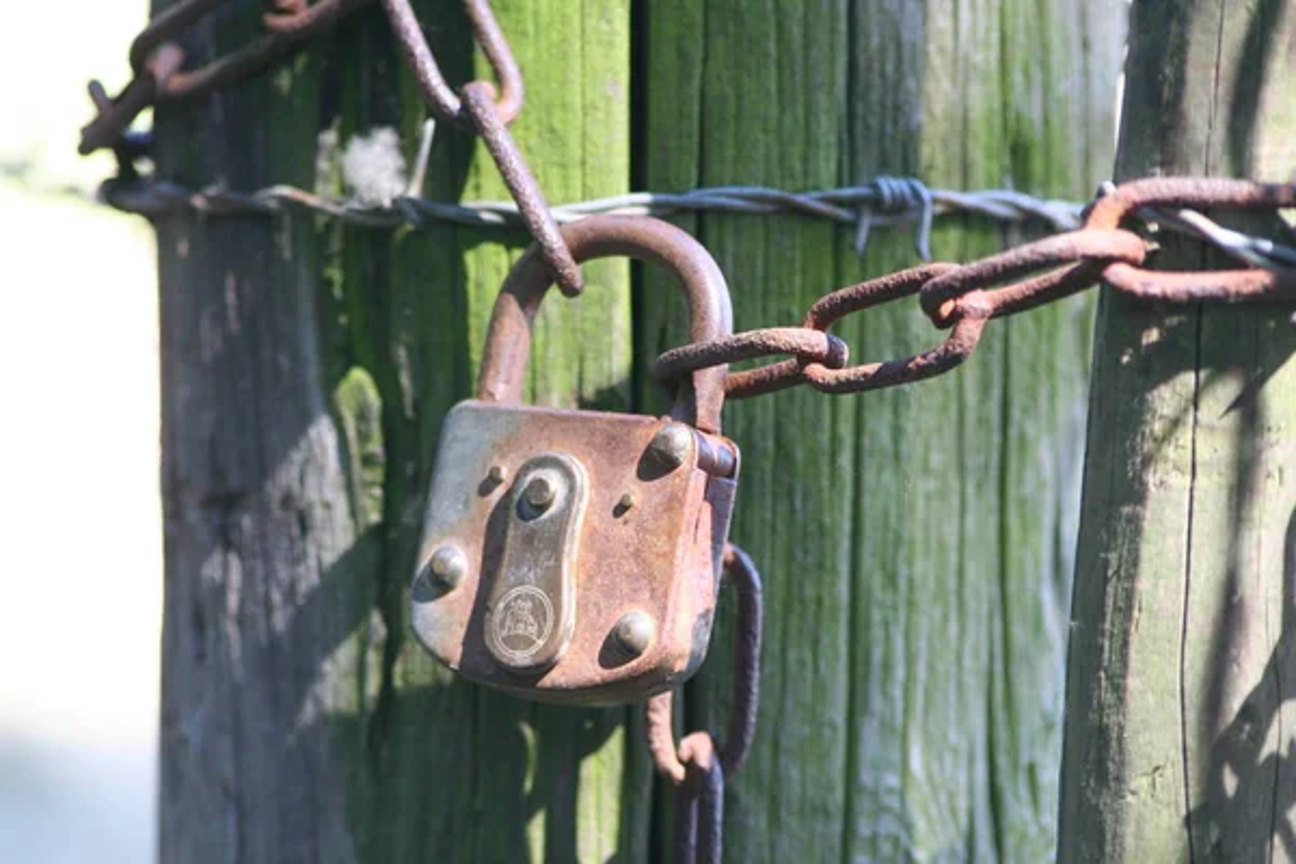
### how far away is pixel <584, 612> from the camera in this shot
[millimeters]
466 millimeters.

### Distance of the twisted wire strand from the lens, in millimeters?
510 millimeters.

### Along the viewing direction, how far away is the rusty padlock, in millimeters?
466 millimeters.

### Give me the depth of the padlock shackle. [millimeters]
480 millimeters.

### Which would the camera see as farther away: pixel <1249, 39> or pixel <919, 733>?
Pixel <919, 733>.

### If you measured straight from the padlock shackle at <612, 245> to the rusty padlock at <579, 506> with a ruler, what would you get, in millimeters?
53 millimeters.

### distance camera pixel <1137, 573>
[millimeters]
422 millimeters.

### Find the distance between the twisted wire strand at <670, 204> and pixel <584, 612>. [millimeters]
94 millimeters.

